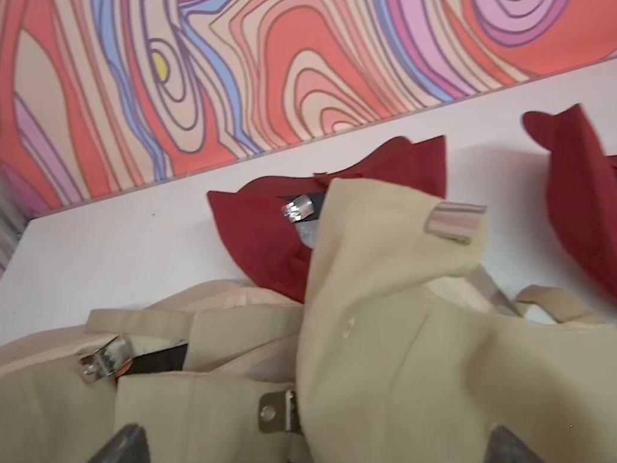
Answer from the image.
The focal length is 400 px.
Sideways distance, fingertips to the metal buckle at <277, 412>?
Roughly 0.016m left.
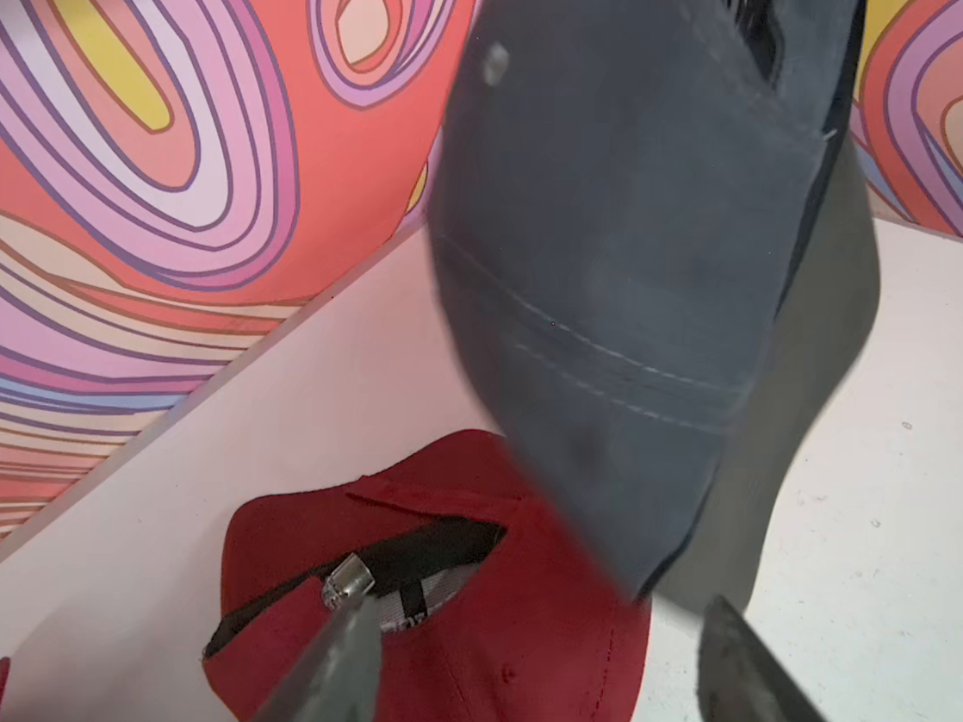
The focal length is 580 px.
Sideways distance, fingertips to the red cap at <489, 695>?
Roughly 0.019m left.
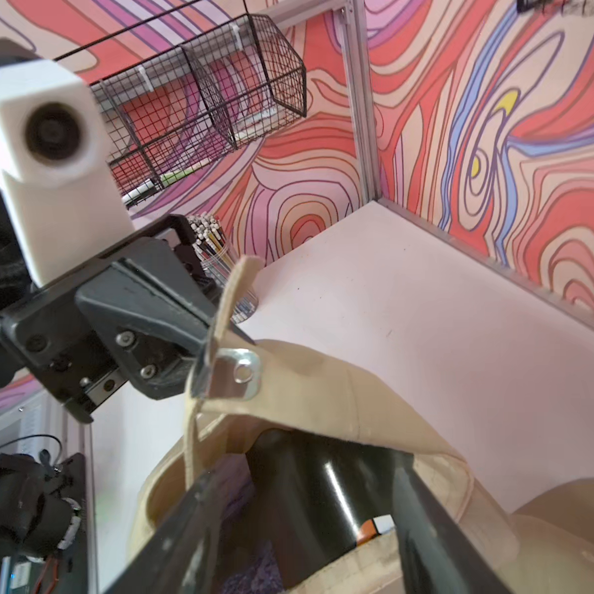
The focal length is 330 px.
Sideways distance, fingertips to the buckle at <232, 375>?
Roughly 0.028m left.
